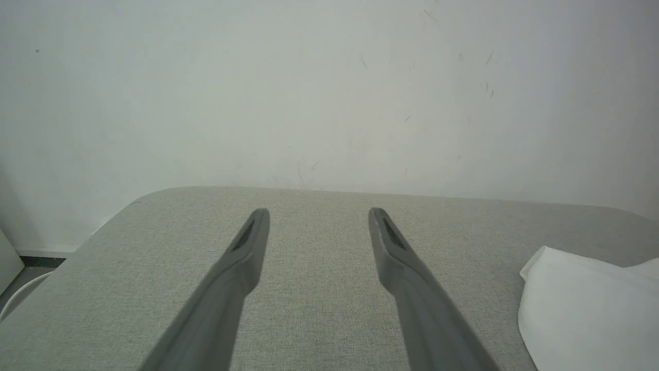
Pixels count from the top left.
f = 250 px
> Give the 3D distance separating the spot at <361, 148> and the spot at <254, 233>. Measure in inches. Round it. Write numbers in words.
twenty-one inches
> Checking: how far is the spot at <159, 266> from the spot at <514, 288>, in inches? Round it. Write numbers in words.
fifteen inches
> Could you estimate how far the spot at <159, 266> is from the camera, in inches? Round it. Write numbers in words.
eleven inches
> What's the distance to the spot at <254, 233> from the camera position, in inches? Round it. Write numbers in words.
three inches
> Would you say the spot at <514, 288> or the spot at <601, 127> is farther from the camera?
the spot at <601, 127>
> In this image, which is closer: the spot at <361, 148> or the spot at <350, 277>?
the spot at <350, 277>
